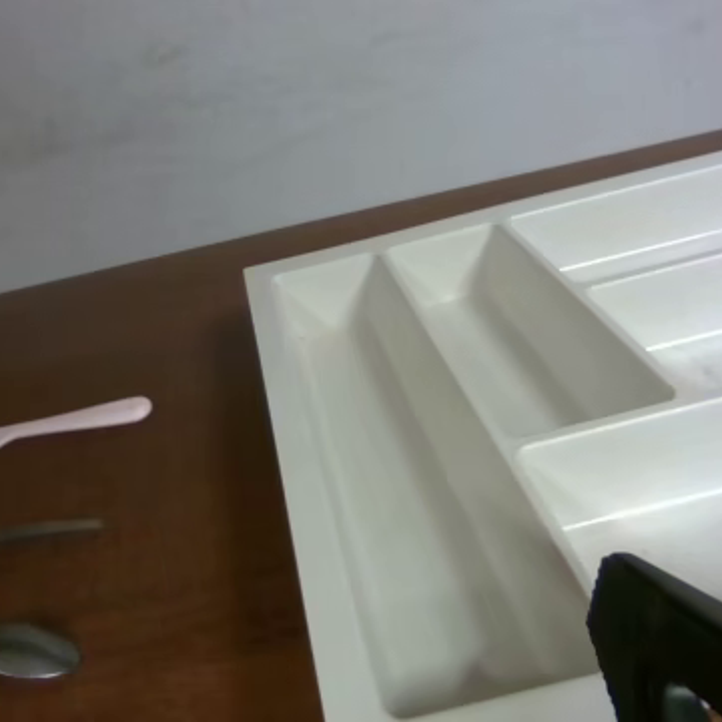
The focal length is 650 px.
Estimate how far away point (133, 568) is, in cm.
31.7
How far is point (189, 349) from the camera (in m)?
0.47
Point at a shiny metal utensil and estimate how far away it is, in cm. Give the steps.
Pixel: (27, 652)
Edge pixels: (31, 626), (31, 678)
Size in pixels = 678 - 626 = 52 px
True size ≈ 2.2 cm
Depth = focal length · true size / size in pixels = 650 · 2.2 / 52 = 27.5 cm
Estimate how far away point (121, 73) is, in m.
0.53
